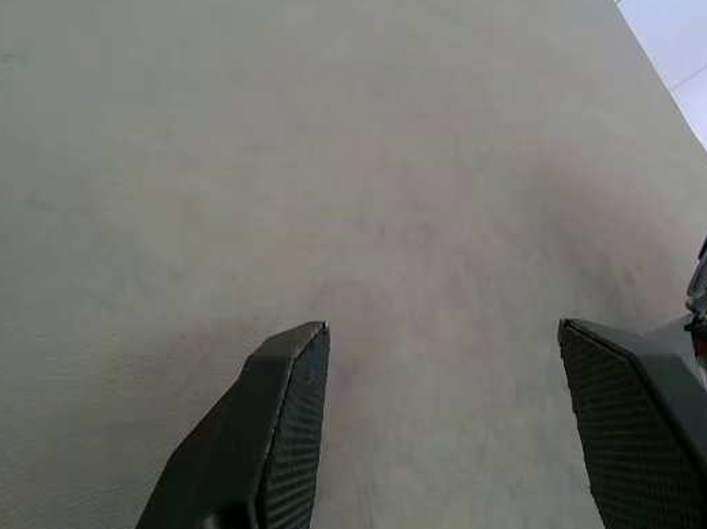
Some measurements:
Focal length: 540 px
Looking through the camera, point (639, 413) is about 68mm away.
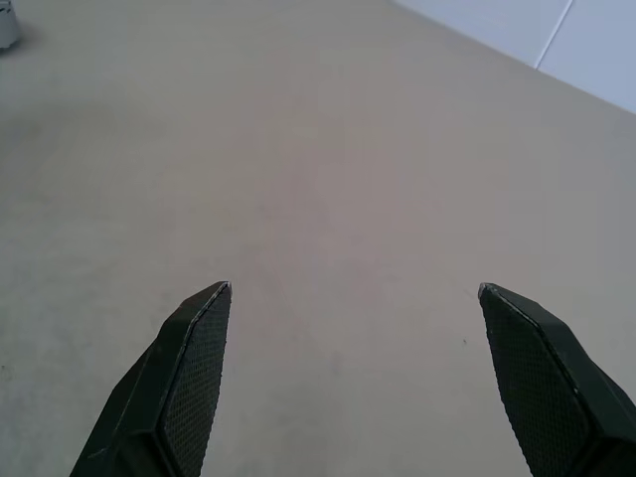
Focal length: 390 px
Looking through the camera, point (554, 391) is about 70mm away.
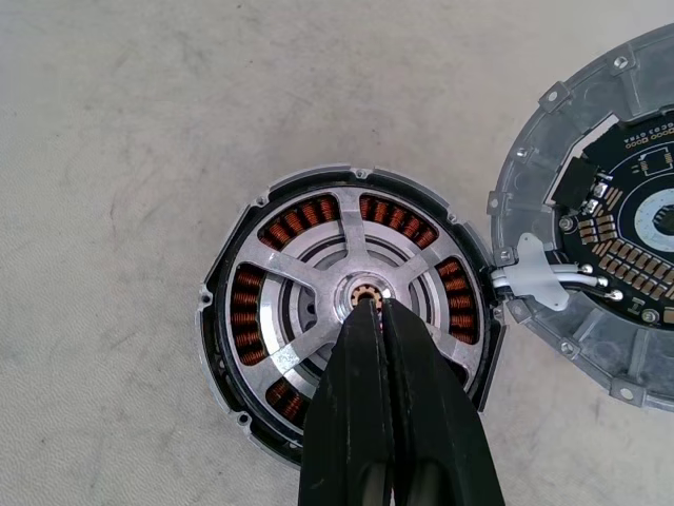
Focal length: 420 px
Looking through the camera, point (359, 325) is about 83mm away.
